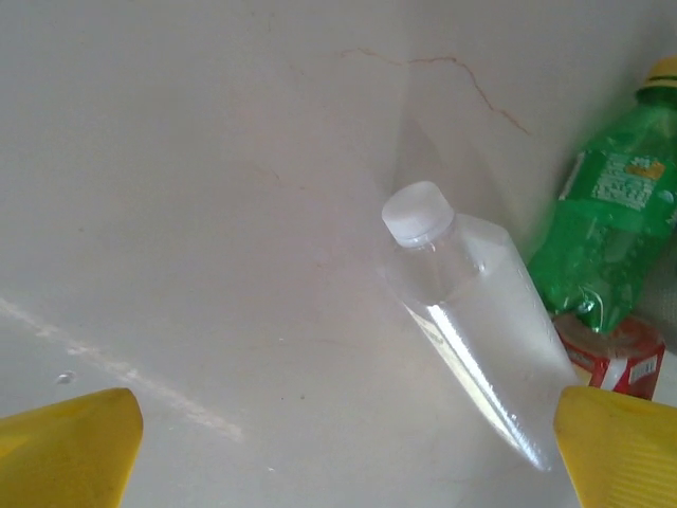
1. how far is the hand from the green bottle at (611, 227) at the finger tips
21.0cm
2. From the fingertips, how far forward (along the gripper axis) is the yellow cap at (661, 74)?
19.0cm
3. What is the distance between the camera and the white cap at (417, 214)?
18.8cm
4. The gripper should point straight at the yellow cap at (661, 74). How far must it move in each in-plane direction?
right 18.2cm and up 6.2cm
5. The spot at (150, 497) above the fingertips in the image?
no
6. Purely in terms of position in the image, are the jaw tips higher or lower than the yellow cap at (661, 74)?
lower
